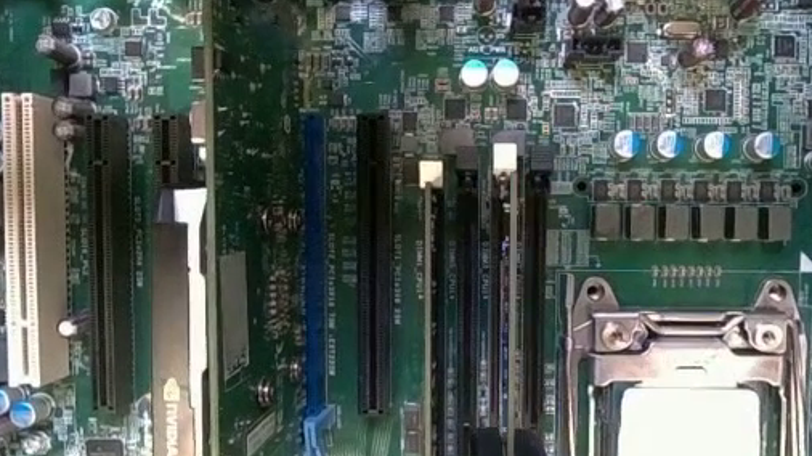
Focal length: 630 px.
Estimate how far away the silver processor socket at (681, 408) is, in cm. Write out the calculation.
Physical span ≈ 6.5 cm
Edge pixels: (592, 408), (806, 408)
Span in the image = 806 − 592 = 214 px
Depth = focal length × physical span ÷ span in the image = 630 × 6.5 ÷ 214 = 19.1 cm
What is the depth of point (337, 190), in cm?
19.4
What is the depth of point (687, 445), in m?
0.190
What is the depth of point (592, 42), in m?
0.184
